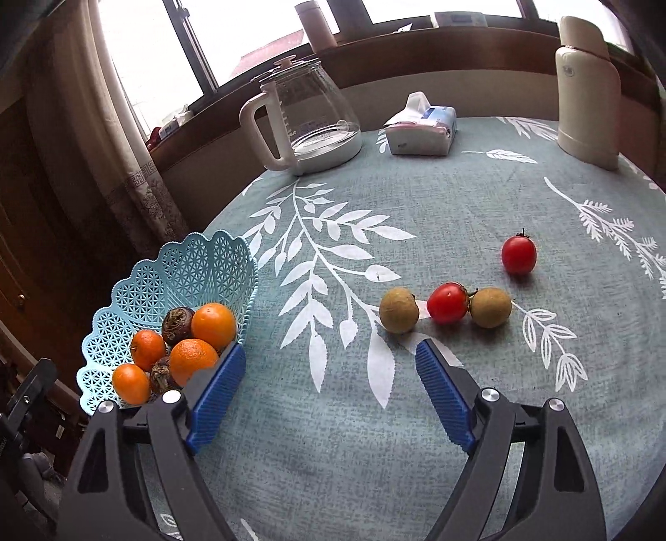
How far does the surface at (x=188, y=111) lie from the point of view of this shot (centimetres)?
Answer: 68.9 centimetres
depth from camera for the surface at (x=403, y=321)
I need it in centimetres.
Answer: 15.1 centimetres
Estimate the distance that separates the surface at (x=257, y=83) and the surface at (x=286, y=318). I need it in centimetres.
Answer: 66.2 centimetres
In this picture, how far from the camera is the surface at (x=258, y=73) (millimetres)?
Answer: 605 millimetres
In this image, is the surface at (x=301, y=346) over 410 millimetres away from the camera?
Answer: No
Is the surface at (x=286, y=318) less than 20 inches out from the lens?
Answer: Yes
